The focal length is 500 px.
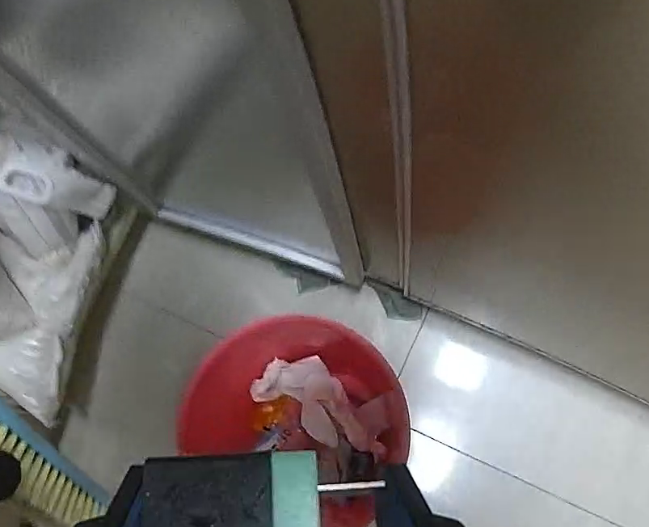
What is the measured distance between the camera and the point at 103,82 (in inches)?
13.90

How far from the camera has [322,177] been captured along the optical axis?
0.389 metres

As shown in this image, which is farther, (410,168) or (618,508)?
(618,508)

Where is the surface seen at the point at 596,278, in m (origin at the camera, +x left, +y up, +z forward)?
(-0.204, -0.004, 0.331)

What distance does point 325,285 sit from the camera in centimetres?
68.1

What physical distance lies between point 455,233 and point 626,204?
16.1 centimetres

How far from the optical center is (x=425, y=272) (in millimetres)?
501

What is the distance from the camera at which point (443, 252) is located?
1.410 ft

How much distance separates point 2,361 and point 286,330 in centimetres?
40.2

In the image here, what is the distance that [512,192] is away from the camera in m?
0.290

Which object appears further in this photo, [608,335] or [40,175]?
[40,175]

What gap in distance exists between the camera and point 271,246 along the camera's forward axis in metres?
0.636

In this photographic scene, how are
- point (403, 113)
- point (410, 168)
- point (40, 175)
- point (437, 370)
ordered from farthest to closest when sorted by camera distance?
point (437, 370) > point (40, 175) > point (410, 168) > point (403, 113)

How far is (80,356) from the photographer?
692 millimetres

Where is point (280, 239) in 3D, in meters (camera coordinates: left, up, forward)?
(0.052, 0.029, 0.599)

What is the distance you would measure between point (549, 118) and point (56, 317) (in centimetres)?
61.6

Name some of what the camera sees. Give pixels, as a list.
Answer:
- hand brush (40, 459)
- red bin (212, 363)

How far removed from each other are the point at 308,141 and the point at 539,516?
0.550m
